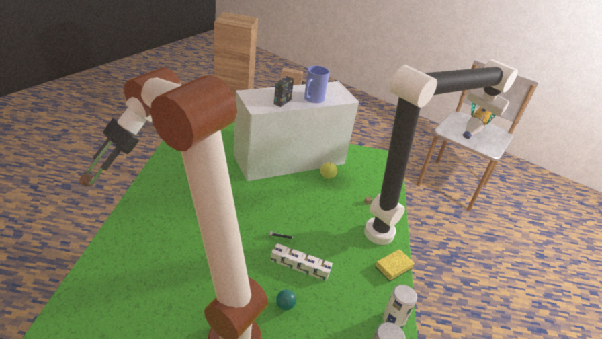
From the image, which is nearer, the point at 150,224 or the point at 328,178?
the point at 150,224

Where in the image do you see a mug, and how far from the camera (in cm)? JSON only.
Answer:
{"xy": [316, 84], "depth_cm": 153.6}

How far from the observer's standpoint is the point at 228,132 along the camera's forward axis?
1.88m

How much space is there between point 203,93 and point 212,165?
13.3cm

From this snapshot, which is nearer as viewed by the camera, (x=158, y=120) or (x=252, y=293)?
(x=158, y=120)

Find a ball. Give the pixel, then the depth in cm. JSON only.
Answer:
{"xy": [285, 300], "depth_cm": 119.1}

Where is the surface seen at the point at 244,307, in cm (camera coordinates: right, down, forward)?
(-12.8, 31.1, 98.7)

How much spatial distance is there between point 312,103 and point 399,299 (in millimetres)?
753

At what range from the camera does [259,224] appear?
4.835 feet

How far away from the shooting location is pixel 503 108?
1.48 m

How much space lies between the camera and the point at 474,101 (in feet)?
5.07

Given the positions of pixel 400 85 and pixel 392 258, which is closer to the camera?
pixel 400 85

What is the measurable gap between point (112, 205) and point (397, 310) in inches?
79.68

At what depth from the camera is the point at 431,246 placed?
2691mm

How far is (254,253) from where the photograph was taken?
1.37 meters

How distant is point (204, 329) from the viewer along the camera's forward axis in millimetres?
1148

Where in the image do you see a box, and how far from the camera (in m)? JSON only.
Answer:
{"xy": [301, 261], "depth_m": 1.318}

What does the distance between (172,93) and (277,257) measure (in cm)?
73.9

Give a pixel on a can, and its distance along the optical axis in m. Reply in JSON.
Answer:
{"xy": [400, 305], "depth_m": 1.153}

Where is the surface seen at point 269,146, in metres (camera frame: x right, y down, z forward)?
(-0.113, -0.081, 1.584)

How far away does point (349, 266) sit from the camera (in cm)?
137.9
